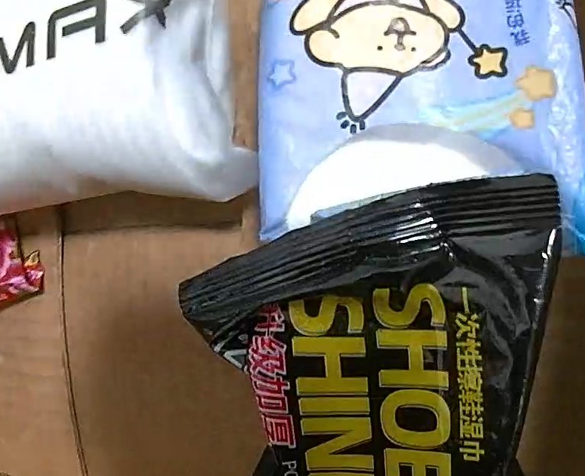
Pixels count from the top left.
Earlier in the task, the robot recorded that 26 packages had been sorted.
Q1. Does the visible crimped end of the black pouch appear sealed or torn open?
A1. The crimped end appears sealed.

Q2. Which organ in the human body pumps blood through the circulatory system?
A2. The heart

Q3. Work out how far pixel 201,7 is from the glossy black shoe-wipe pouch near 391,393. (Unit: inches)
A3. 4.1 inches

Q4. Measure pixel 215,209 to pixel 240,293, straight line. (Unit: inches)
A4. 2.1 inches

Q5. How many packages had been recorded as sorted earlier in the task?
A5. 26 packages

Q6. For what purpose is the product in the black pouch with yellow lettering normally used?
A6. It is normally used to wipe and clean shoes.

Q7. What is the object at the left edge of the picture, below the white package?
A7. A shiny red packet

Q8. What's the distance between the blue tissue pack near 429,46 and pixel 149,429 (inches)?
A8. 5.8 inches

